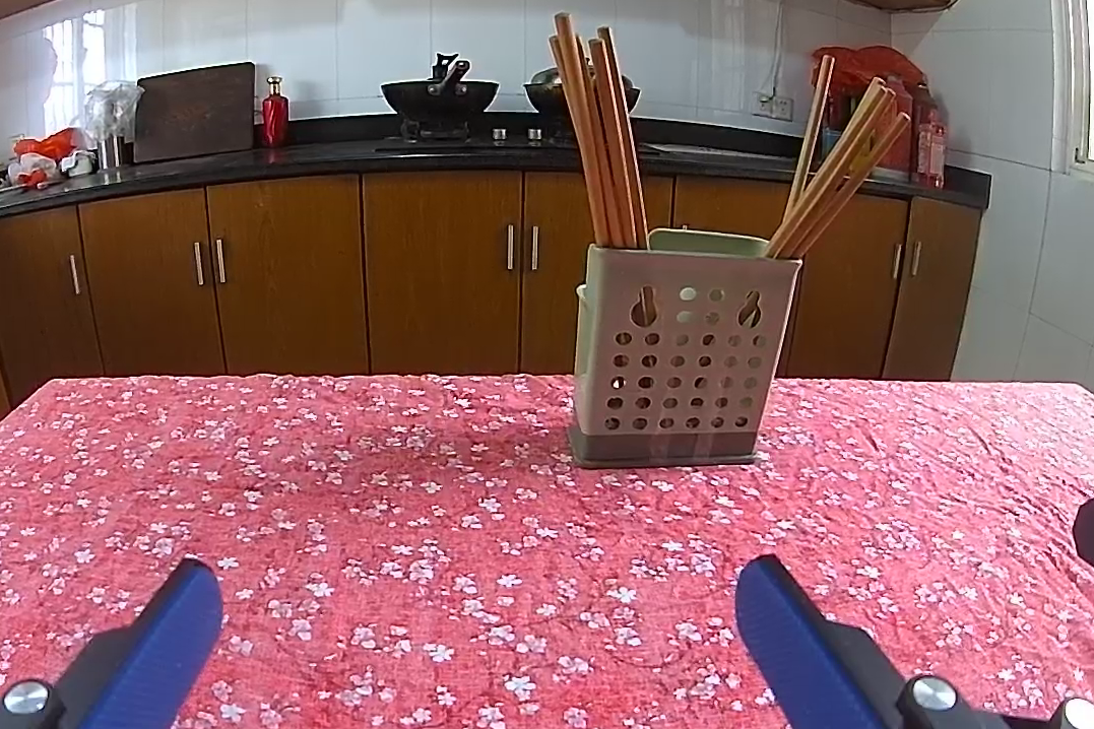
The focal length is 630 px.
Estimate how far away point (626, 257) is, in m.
0.34
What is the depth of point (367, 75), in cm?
176.9
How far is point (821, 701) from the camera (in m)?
0.08
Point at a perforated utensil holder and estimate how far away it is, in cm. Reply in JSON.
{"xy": [684, 323], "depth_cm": 35.6}
